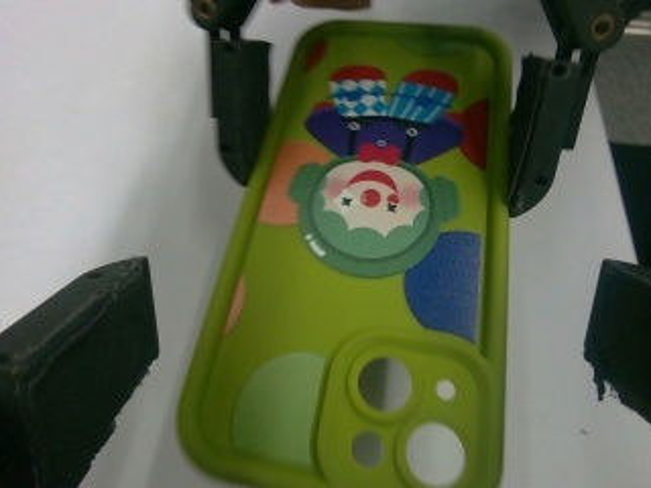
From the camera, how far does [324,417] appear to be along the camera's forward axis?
0.099 m

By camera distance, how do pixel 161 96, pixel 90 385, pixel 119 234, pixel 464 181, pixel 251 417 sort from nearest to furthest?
pixel 90 385 < pixel 251 417 < pixel 464 181 < pixel 119 234 < pixel 161 96

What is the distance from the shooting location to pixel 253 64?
124mm

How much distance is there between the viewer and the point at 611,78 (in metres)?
1.030

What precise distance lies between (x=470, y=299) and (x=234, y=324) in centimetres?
6.0

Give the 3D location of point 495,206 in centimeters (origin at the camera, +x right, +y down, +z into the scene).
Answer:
(4.6, -1.0, 12.0)

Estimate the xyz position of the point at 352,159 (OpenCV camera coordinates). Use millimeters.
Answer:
(8, -25, 132)

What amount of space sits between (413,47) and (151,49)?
171 millimetres

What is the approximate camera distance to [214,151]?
0.721ft

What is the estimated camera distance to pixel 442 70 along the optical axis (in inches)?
5.61

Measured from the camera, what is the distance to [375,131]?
136 mm

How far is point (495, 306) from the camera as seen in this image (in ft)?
0.355

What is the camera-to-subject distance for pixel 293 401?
0.103 meters

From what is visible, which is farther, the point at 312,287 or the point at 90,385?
the point at 312,287

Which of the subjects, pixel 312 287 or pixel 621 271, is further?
pixel 312 287

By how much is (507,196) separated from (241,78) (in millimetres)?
79

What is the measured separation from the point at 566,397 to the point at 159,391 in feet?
0.512

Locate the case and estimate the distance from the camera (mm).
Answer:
[359,306], 113 mm
